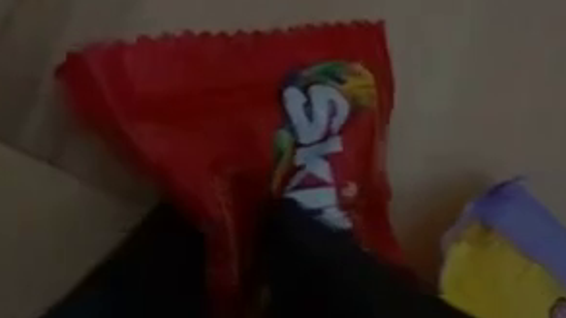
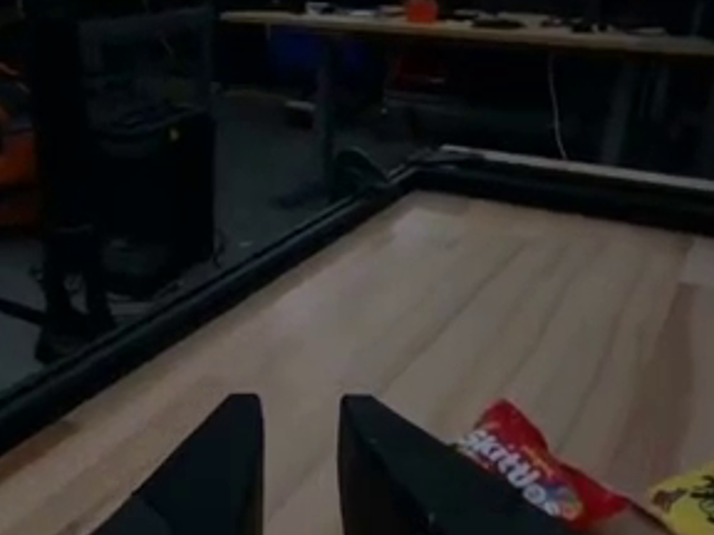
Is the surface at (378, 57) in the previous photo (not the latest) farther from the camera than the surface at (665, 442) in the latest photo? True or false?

false

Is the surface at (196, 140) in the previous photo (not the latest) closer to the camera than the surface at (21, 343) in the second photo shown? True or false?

true

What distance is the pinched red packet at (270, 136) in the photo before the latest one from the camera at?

approx. 103 millimeters

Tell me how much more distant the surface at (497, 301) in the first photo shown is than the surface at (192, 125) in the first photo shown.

approx. 24 millimeters

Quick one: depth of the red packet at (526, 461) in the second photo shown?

approx. 365 millimeters

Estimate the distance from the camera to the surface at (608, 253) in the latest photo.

approx. 664 millimeters

